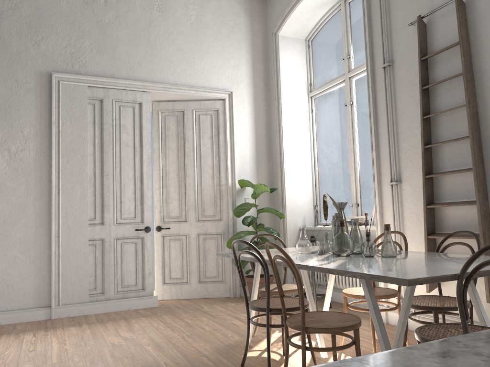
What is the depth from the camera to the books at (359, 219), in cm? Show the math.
Edges: (346, 219), (365, 219)
True size parallel to the image plane: about 22.6 cm
Apparent size = 365 - 346 = 19 px
Focal length: about 420 px
Depth = focal length * true size / apparent size = 420 * 22.6 / 19 = 499.6 cm
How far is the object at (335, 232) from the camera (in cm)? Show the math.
Edges: (334, 216), (332, 248)
True size parallel to the image plane: about 24.0 cm
Apparent size = sqrt((334 - 332)^2 + (248 - 216)^2) = 32 px
Depth = focal length * true size / apparent size = 420 * 24.0 / 32 = 315.0 cm
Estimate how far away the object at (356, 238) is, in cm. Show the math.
Edges: (353, 218), (358, 253)
True size parallel to the image plane: about 25.8 cm
Apparent size = sqrt((358 - 353)^2 + (253 - 218)^2) = 35 px
Depth = focal length * true size / apparent size = 420 * 25.8 / 35 = 309.6 cm
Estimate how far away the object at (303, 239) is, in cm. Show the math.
Edges: (303, 225), (303, 253)
True size parallel to the image plane: about 22.1 cm
Apparent size = 253 - 225 = 28 px
Depth = focal length * true size / apparent size = 420 * 22.1 / 28 = 331.5 cm
